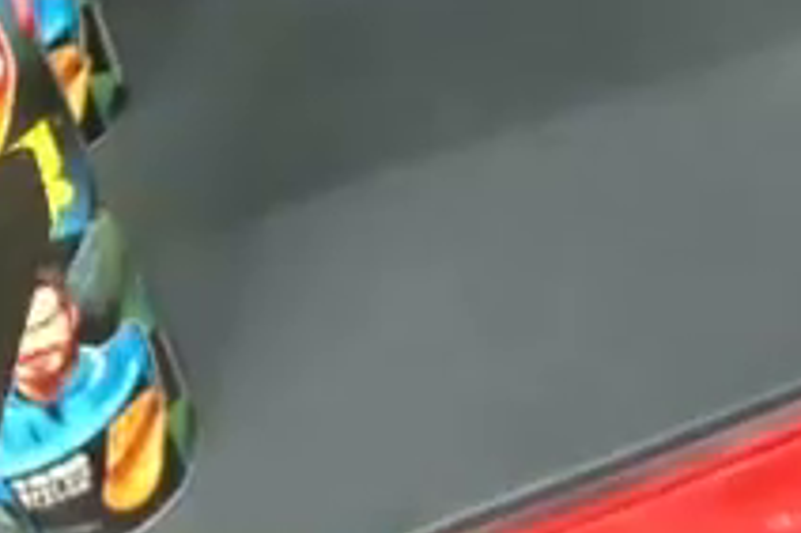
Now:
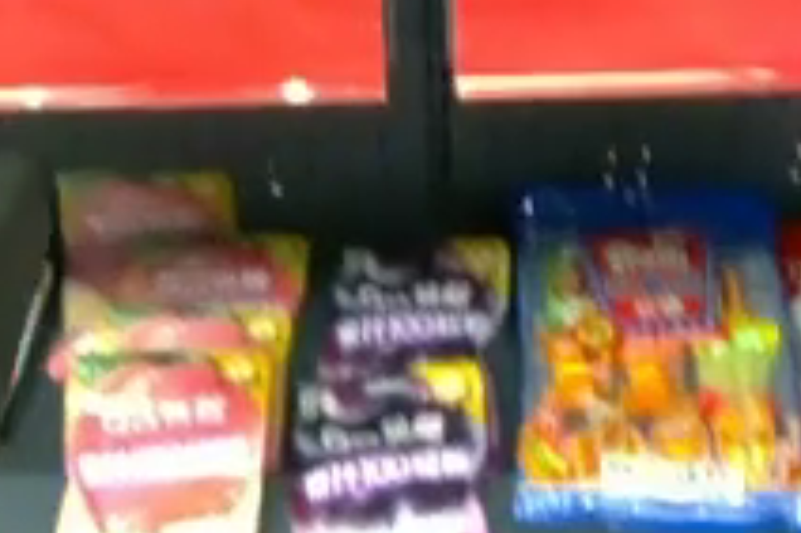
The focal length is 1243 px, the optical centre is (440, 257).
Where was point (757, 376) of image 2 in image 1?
out of view
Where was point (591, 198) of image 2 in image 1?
hidden
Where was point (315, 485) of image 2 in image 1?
out of view
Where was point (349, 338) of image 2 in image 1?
out of view
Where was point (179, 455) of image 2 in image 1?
out of view
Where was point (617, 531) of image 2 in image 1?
out of view
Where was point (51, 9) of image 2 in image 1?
out of view
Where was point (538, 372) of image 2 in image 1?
out of view
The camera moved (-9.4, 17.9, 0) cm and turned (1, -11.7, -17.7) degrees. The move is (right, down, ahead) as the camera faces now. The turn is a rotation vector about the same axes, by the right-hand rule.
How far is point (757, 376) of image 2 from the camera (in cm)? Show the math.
In image 1: out of view, so can't triangulate
Depth ≈ 68.2 cm
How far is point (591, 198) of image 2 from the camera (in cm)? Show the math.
In image 1: hidden, so can't triangulate
Depth ≈ 77.1 cm
